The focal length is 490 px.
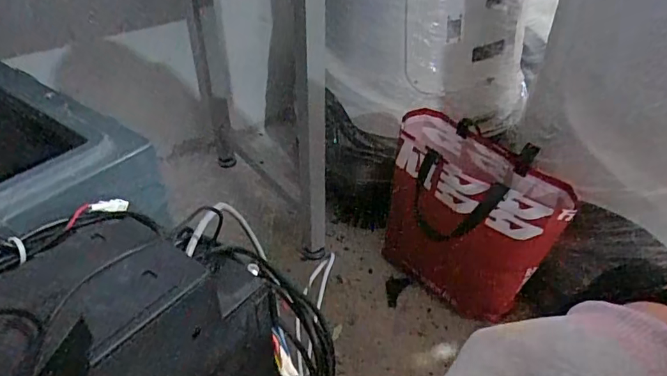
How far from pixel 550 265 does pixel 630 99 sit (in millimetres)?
297

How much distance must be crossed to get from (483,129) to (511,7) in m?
0.279

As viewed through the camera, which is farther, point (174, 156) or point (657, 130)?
point (174, 156)

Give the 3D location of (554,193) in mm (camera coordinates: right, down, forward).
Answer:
(382, 9, 843)

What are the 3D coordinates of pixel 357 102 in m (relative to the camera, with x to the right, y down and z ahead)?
(0.056, -0.199, 1.134)

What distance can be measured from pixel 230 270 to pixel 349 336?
0.664m

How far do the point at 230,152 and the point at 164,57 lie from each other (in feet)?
1.052

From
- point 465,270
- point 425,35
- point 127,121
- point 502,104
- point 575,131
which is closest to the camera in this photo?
point 575,131

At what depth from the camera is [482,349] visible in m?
0.226

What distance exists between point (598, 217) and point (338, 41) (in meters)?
0.619

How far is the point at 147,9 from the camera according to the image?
1.084 m

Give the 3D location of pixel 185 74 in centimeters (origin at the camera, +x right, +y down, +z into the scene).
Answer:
(-39.0, -29.9, 128.4)

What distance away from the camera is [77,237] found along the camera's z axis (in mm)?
299

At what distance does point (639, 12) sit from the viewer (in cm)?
67.7

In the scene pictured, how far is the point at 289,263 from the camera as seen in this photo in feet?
3.640

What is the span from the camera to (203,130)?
1376mm

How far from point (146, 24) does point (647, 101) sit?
1.005 metres

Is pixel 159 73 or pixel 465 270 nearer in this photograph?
pixel 465 270

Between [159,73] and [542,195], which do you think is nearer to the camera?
[542,195]

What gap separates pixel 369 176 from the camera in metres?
1.184

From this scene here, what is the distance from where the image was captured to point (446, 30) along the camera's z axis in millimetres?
1007

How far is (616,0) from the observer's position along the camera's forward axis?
0.679 metres

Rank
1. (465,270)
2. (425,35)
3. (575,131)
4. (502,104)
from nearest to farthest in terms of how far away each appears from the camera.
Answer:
(575,131) → (465,270) → (425,35) → (502,104)
